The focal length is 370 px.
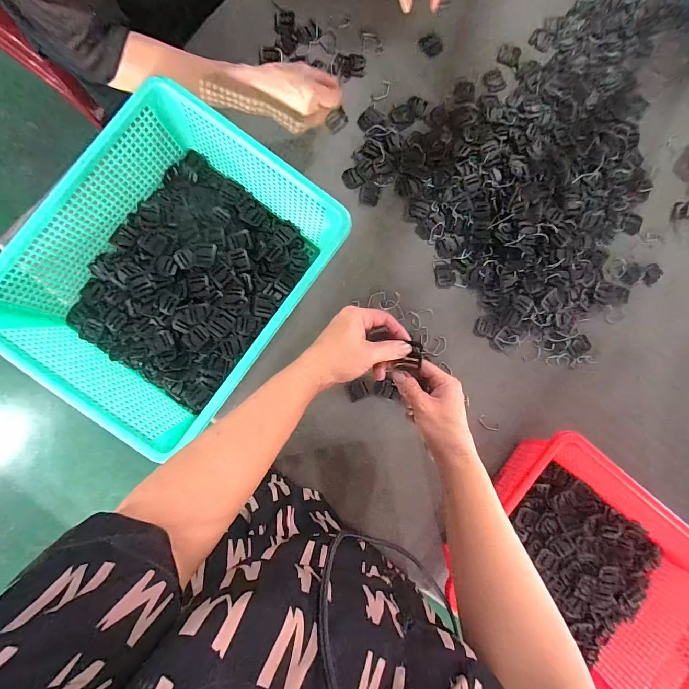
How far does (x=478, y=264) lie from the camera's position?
57.8cm

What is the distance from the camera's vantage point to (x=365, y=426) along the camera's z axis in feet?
1.89

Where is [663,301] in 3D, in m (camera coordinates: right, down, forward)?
(0.532, -0.071, 0.609)

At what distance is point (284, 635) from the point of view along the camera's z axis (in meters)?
0.19

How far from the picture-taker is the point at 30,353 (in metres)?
0.44

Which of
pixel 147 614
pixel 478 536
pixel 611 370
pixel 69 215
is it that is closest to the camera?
pixel 147 614

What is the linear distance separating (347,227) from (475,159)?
284 mm

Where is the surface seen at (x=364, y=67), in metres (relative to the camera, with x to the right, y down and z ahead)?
(0.032, -0.452, 0.595)

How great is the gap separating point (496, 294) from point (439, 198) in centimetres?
17.7

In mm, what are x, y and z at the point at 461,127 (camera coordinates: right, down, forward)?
(188, -349, 586)

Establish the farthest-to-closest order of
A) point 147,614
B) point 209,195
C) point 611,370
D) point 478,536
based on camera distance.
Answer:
point 611,370
point 209,195
point 478,536
point 147,614

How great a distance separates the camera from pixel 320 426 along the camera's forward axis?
0.56 metres

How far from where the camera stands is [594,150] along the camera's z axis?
59.4cm

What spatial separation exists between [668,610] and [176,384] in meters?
0.82

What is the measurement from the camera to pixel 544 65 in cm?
60.9

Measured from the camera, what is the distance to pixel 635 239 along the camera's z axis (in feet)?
1.99

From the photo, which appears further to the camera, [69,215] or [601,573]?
[601,573]

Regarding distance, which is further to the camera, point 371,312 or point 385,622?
point 371,312

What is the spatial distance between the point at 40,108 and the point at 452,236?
1625 mm

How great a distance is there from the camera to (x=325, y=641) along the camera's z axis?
0.20m

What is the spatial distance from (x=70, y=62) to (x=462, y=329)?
2.144 ft

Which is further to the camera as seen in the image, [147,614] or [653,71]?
[653,71]

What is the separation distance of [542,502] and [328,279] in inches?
18.74
